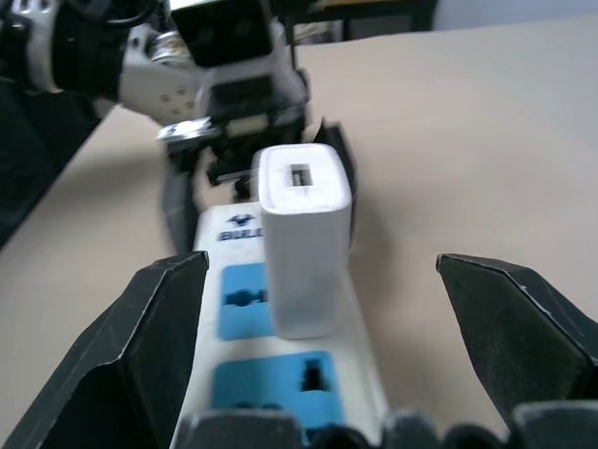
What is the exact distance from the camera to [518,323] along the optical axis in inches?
2.84

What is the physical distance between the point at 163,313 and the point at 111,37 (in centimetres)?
23.5

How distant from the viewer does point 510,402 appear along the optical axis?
0.075 metres

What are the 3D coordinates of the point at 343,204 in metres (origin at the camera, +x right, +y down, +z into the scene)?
(0.011, -0.005, 0.096)

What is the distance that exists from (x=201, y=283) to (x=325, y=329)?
39 mm

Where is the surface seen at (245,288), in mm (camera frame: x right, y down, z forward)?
(-18, 22, 131)

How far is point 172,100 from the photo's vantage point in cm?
26.4

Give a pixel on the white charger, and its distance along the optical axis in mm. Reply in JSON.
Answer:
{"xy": [304, 240], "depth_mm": 99}

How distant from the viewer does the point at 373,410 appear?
9.8 centimetres

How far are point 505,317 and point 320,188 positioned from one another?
2.04 inches

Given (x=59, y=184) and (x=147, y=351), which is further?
(x=59, y=184)

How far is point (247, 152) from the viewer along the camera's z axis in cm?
19.8

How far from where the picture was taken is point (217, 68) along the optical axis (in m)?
0.181

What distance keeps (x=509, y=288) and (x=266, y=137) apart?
14.3 cm

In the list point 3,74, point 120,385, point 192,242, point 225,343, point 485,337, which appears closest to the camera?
point 120,385

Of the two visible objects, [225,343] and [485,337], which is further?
[225,343]

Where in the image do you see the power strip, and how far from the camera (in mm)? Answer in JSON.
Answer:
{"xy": [278, 360], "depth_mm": 110}

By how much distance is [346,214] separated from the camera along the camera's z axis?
9.8 centimetres

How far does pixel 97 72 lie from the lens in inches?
9.71
